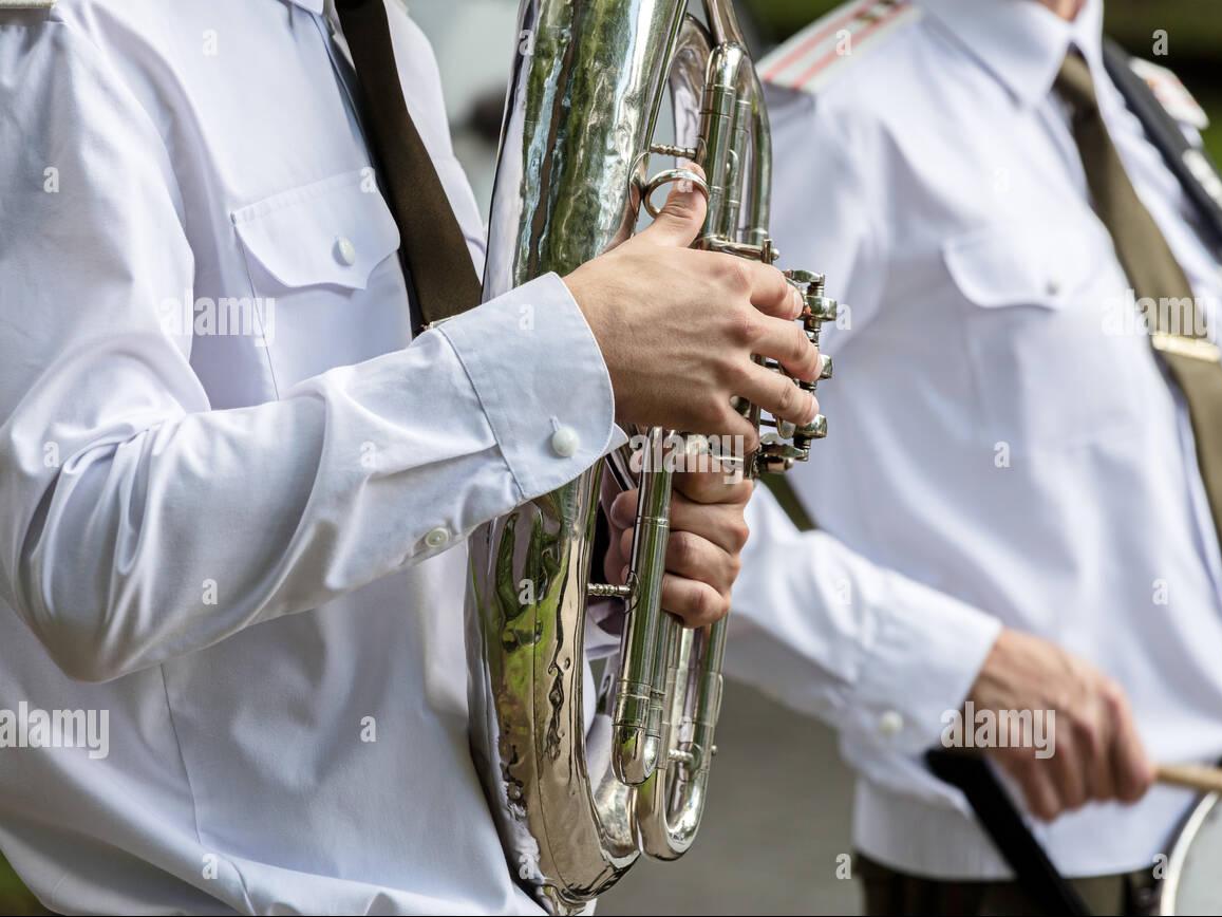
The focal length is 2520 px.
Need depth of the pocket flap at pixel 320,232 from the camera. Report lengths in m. Roughly 1.76 m.
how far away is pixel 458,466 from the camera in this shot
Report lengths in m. About 1.67 m from the camera.
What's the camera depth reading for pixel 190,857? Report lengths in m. 1.71 m, roughly.
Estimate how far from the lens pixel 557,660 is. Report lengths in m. It's roughly 1.75 m from the lens.
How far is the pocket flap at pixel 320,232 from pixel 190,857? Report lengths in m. Close to 0.44 m.
